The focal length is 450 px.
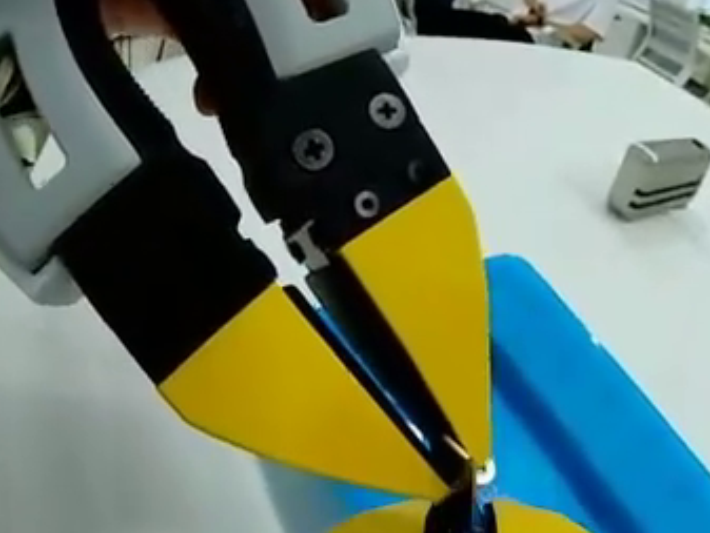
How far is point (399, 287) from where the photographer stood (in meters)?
0.066

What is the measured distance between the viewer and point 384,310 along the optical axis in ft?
0.216

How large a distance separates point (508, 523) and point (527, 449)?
119 millimetres

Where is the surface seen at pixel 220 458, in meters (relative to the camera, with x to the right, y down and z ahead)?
(-0.066, 0.086, 0.186)

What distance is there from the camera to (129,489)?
0.170m

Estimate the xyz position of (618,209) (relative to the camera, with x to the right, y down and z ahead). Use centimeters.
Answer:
(22.2, -5.1, 33.1)

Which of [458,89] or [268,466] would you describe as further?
[458,89]

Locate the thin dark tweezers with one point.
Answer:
(456, 527)

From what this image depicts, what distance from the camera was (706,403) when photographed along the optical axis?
20.0 centimetres

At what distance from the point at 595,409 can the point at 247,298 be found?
0.177 meters

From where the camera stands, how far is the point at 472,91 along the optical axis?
0.514 meters

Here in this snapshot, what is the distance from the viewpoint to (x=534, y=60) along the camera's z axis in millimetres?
679

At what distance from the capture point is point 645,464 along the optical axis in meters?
0.146

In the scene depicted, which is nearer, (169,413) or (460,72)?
(169,413)

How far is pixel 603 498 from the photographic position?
0.531 ft

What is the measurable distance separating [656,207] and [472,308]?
36.3 centimetres

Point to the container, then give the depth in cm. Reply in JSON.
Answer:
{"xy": [599, 422], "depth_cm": 17.1}

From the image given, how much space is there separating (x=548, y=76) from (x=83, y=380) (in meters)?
0.706

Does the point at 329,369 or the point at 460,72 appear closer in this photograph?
the point at 329,369
